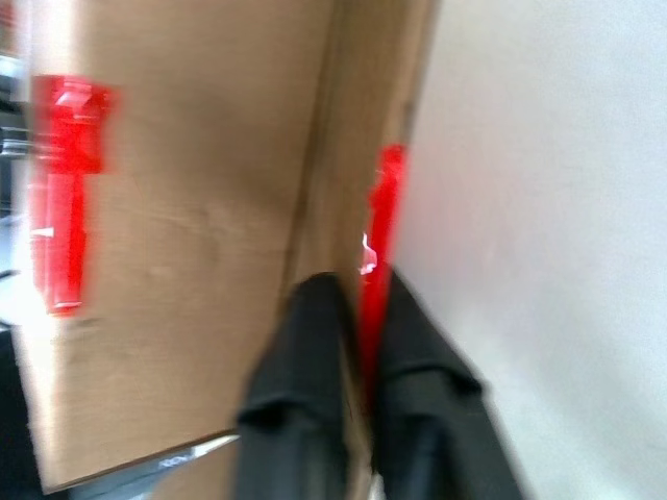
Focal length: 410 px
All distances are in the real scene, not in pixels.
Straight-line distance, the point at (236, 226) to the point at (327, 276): 6.0 centimeters.
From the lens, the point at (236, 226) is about 12.8 centimeters away.
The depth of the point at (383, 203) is 6.4 centimeters.
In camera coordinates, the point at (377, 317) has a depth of 6.5 centimeters.
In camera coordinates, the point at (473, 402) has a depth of 6.2 centimeters.
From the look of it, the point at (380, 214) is 6.5 centimeters from the camera.
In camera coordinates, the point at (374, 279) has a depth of 6.8 centimeters.
